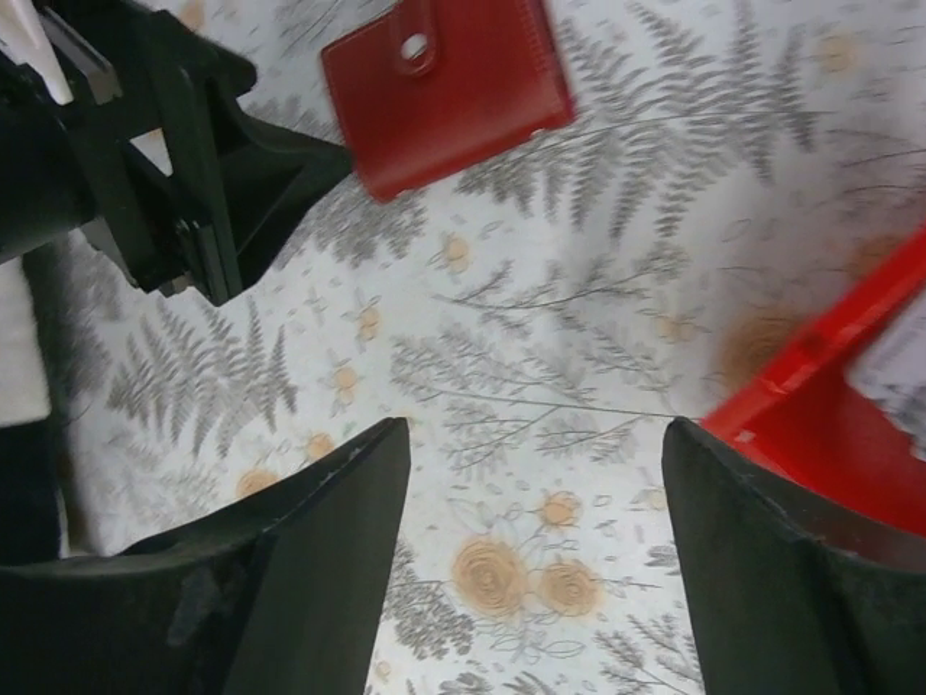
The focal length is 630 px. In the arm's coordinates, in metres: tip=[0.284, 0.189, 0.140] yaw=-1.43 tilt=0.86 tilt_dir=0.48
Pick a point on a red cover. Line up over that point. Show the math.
Red cover: at (447, 87)
Going straight down, the gripper lands at: (649, 372)
Offset right in the picture ≈ -0.083 m
Offset up in the picture ≈ 0.125 m
Picture right, in the arm's axes = (cos(yaw), sin(yaw)) = (cos(-1.43), sin(-1.43)) = (0.140, -0.990)
Picture up, in the arm's axes = (-sin(yaw), cos(yaw)) = (0.990, 0.140)
Move = offset right × picture right + offset up × picture up = -0.083 × (0.140, -0.990) + 0.125 × (0.990, 0.140) = (0.112, 0.100) m
Target = tip + move = (0.284, 0.189) + (0.112, 0.100) = (0.396, 0.289) m
Length of the move = √(0.112² + 0.100²) = 0.150 m
Lined up already (within 0.02 m)? 0.150 ≥ 0.02, so no
